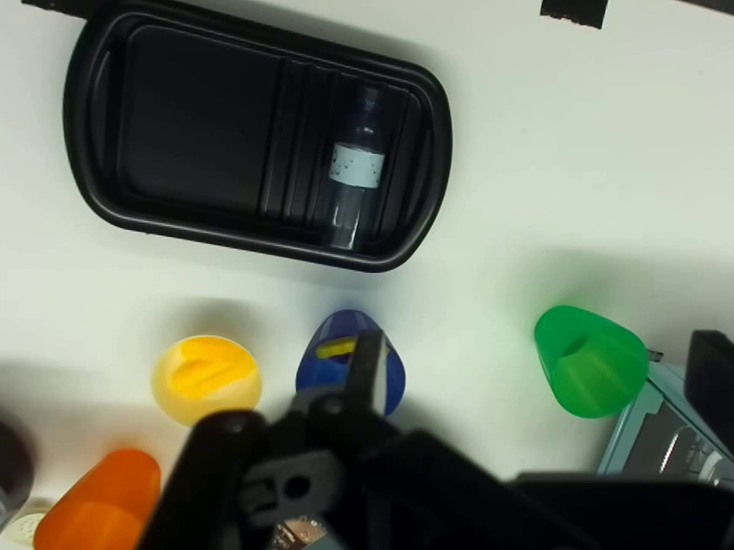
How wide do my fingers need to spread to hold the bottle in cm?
3.5 centimeters.

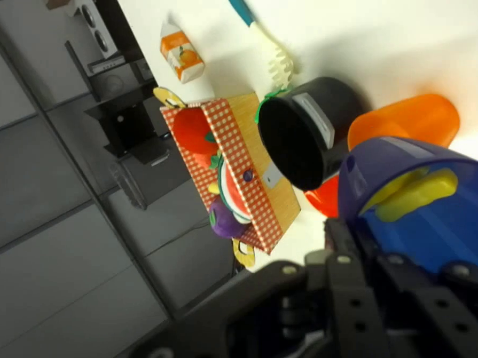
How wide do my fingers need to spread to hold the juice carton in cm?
5.2 centimeters.

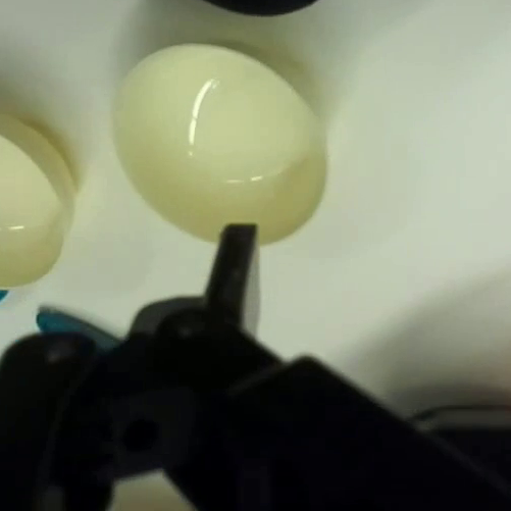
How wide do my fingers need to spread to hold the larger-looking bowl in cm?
7.9 centimeters.

